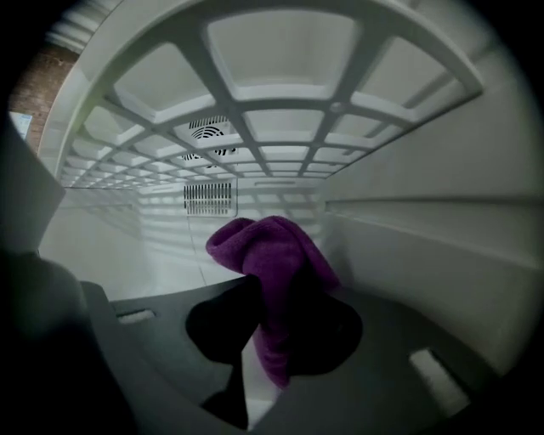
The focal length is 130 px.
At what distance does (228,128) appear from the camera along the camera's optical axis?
17.2cm

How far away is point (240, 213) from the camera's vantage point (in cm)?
18.3

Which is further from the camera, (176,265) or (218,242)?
(176,265)

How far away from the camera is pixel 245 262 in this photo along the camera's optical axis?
94mm

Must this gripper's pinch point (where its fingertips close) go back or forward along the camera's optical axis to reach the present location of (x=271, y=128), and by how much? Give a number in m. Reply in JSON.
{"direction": "forward", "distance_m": 0.063}

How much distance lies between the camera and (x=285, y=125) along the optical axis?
0.549 ft

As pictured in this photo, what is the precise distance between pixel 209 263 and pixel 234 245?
141 mm

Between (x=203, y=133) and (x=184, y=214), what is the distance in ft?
0.46

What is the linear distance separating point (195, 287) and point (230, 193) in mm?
188

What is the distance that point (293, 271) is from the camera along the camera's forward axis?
85 mm

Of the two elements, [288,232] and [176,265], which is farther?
[176,265]

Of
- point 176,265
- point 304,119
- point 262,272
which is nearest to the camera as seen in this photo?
point 262,272

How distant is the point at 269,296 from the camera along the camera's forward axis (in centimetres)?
8.6

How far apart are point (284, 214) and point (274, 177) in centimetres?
5.2

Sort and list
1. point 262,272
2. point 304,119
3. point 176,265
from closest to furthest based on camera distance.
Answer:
1. point 262,272
2. point 304,119
3. point 176,265

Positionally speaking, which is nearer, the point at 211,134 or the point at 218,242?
the point at 218,242

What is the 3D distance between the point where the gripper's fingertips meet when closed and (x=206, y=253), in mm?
137

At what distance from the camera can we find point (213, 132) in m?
0.17

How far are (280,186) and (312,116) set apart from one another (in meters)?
0.12

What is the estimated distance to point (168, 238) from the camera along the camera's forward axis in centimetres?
19.6

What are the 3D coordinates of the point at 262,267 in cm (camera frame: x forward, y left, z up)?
(8.7, 0.9, -3.6)

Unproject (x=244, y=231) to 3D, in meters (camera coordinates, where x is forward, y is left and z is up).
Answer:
(0.094, 0.023, -0.011)

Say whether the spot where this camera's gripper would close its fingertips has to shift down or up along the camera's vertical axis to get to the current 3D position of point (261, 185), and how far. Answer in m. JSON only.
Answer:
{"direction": "up", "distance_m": 0.096}

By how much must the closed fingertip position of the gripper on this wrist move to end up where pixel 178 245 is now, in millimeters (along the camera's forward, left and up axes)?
(90, 165, 0)

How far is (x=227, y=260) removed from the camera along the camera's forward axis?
0.315ft

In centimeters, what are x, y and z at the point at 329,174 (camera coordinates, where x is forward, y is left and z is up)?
(13.2, -6.0, 4.6)

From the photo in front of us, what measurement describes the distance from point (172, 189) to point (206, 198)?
0.248ft
